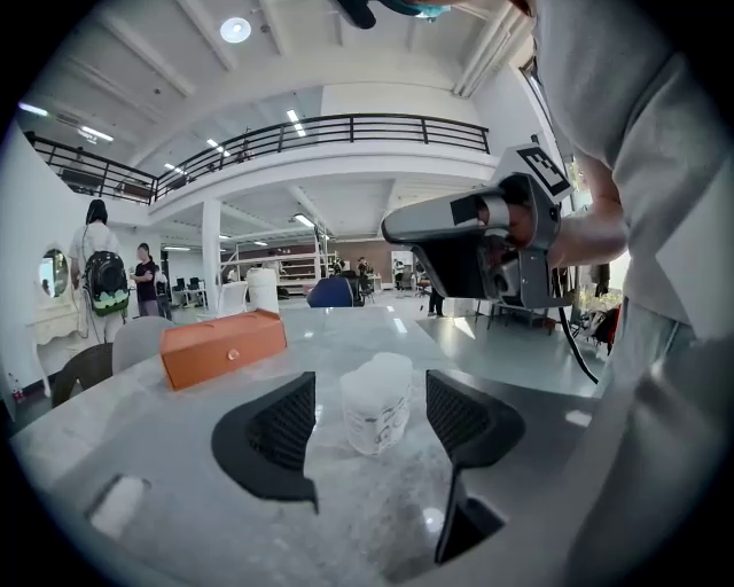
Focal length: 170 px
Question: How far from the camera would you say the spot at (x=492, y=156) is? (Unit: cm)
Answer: 219.4 centimetres from the camera.

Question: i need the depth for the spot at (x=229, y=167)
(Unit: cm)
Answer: 209.0 centimetres or so.

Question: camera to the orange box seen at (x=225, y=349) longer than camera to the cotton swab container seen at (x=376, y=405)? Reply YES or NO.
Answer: YES.

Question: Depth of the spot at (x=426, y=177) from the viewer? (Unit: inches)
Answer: That's 96.1 inches.

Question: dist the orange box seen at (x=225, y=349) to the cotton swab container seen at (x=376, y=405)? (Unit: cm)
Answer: The distance is about 29.3 centimetres.

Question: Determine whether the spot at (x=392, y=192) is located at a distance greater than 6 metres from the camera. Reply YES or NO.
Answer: NO.

